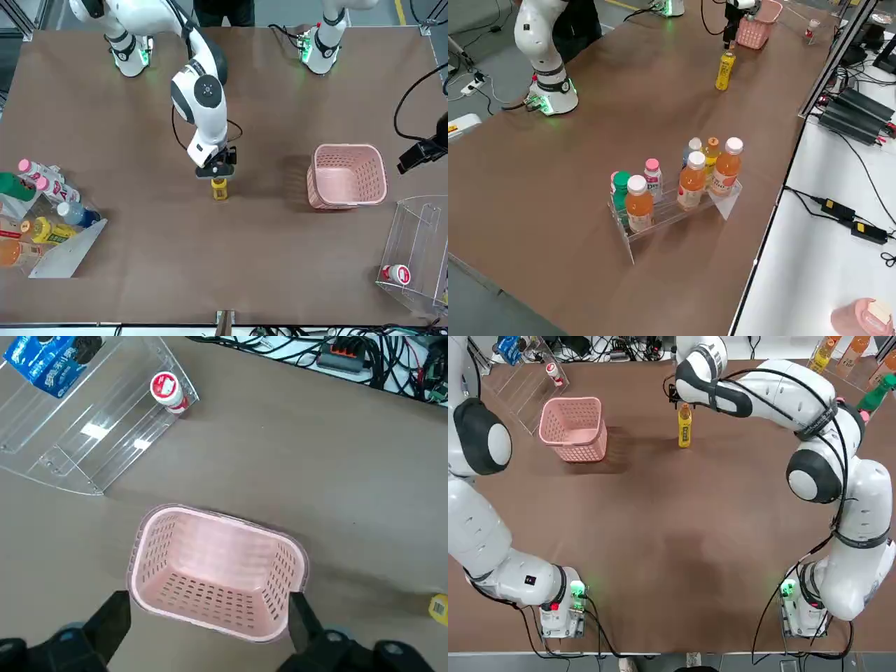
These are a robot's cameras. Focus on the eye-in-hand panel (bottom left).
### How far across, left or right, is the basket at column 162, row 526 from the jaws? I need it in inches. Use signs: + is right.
-4.8

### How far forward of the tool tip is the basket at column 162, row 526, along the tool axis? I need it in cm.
37.8

